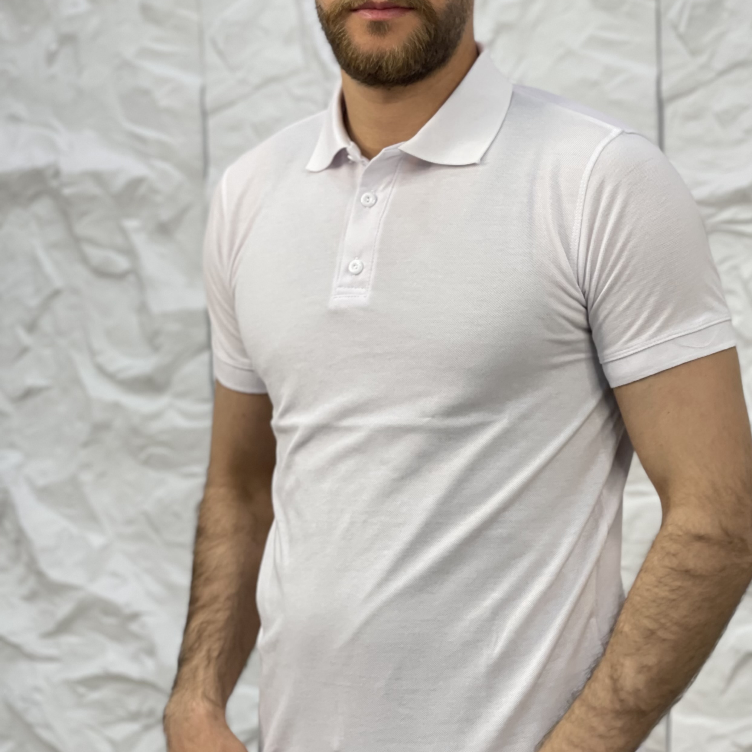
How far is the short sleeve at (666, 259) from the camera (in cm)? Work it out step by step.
Opposite edges: (607, 143), (674, 367)
True size ≈ 20.2 cm
Apparent size = √((674 − 607)² + (367 − 143)²) = 234 px
Focal length ≈ 2250 px
Depth = focal length × true size ÷ apparent size = 2250 × 20.2 ÷ 234 = 194.2 cm
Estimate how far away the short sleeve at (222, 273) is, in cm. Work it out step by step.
Opposite edges: (232, 164), (240, 392)
True size ≈ 21.5 cm
Apparent size = √((240 − 232)² + (392 − 164)²) = 228 px
Depth = focal length × true size ÷ apparent size = 2250 × 21.5 ÷ 228 = 212.2 cm
